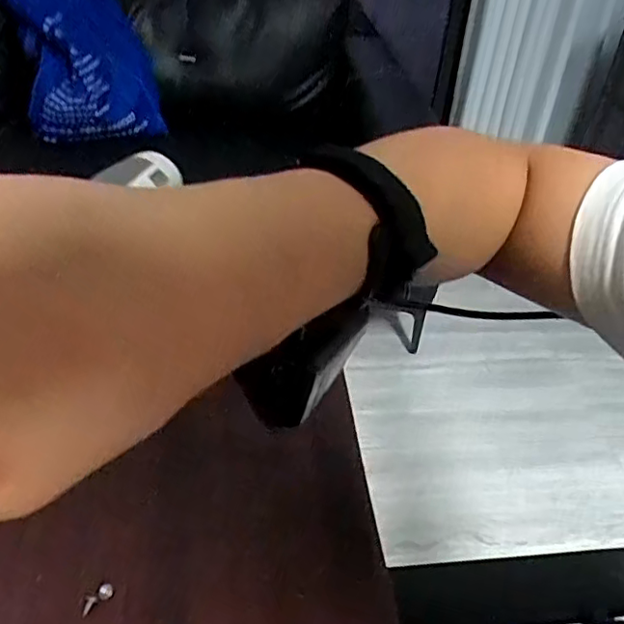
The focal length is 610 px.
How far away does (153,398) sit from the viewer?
0.487 feet

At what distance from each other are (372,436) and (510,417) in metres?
0.338

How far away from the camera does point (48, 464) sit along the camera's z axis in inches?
5.50

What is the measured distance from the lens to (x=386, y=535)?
1214 millimetres

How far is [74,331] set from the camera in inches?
5.30

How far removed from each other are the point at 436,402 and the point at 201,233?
133.9cm

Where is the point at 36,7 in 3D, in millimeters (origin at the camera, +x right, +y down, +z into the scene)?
(-577, -638, 1269)

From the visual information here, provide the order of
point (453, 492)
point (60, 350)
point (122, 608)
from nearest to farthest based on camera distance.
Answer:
1. point (60, 350)
2. point (122, 608)
3. point (453, 492)

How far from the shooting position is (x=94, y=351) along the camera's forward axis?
0.137m

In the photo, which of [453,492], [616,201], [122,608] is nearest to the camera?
[616,201]

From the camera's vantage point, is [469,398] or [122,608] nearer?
[122,608]

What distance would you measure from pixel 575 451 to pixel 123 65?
53.08 inches

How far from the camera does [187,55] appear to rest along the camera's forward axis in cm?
151.0

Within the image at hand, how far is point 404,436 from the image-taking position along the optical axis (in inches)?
54.41

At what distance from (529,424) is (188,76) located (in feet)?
4.055

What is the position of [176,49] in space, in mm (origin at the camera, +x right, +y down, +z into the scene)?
(-342, -665, 1527)

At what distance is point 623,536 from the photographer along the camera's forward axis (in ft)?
4.208

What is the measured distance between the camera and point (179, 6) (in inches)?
58.11

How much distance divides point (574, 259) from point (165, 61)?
1539 mm

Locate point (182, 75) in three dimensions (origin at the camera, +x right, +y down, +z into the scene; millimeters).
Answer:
(-346, -633, 1614)

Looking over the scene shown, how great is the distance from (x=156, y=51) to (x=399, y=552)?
134.0 centimetres

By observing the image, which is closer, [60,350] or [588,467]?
[60,350]

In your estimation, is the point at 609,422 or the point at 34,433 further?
the point at 609,422
